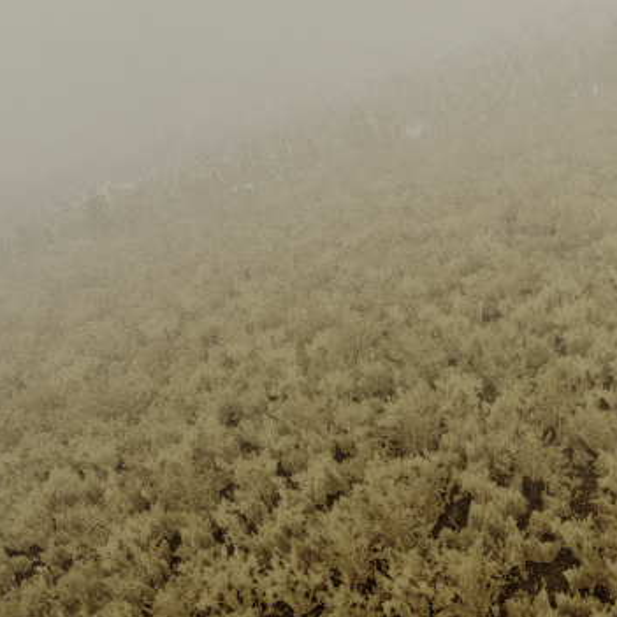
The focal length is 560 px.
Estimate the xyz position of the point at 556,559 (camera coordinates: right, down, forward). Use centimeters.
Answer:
(209, 212, 465)

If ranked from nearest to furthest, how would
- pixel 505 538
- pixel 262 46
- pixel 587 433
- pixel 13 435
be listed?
pixel 505 538 < pixel 587 433 < pixel 13 435 < pixel 262 46

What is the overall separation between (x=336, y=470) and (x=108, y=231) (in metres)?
18.6

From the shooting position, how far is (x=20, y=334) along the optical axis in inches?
539

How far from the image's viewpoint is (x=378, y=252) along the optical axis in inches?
423

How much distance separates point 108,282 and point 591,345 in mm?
12679

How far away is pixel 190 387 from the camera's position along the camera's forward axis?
8.09 m

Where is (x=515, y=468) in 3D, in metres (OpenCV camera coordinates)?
(2.03, 1.57, 5.41)

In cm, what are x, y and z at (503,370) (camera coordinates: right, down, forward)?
(242, 77, 688)

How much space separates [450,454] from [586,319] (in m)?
2.83

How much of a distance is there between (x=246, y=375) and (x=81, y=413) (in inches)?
104

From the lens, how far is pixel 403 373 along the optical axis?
7.62 meters

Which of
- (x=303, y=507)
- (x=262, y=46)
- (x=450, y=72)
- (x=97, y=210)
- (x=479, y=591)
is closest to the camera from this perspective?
(x=479, y=591)

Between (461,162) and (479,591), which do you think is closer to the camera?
(479,591)

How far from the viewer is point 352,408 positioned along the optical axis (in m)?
6.86

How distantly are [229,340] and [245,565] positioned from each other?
4888 millimetres

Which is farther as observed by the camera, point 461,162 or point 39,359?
point 461,162

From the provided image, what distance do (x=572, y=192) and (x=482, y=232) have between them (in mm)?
1957

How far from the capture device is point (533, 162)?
42.9ft

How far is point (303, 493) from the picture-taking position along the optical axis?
571 centimetres

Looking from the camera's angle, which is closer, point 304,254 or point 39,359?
point 39,359

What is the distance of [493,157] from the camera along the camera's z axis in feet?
49.4
